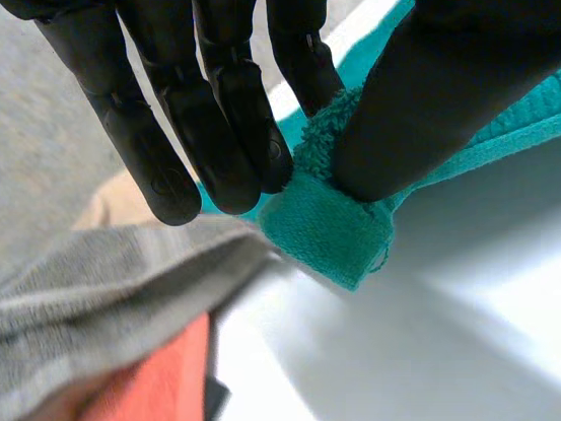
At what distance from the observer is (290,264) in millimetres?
278

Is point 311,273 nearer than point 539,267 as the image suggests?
No

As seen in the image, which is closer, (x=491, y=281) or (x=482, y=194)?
(x=491, y=281)

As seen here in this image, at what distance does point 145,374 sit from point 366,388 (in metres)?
0.139

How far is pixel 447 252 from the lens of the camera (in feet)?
0.674

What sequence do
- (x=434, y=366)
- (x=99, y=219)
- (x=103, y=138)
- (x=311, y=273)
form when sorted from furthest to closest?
(x=103, y=138)
(x=99, y=219)
(x=311, y=273)
(x=434, y=366)

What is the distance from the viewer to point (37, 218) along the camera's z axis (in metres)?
0.578

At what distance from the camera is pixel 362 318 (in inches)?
8.25

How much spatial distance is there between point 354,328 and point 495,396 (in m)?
0.074

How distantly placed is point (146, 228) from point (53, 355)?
105 mm

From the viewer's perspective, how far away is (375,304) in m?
0.210

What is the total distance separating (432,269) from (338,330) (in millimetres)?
59

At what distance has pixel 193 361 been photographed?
231 mm

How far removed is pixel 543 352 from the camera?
5.93 inches

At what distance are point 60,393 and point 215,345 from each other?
9.2 centimetres

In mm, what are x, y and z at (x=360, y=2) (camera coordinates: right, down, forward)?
(144, -373, 715)

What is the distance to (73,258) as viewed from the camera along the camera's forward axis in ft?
0.974

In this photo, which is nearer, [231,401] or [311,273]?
[231,401]

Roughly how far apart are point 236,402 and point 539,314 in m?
0.155

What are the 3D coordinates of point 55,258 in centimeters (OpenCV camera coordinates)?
(-17.1, 3.6, 30.1)

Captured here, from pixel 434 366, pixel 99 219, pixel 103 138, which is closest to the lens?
pixel 434 366

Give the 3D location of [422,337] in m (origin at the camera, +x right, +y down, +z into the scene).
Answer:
(0.066, 0.059, 0.182)

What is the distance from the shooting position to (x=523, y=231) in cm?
18.8
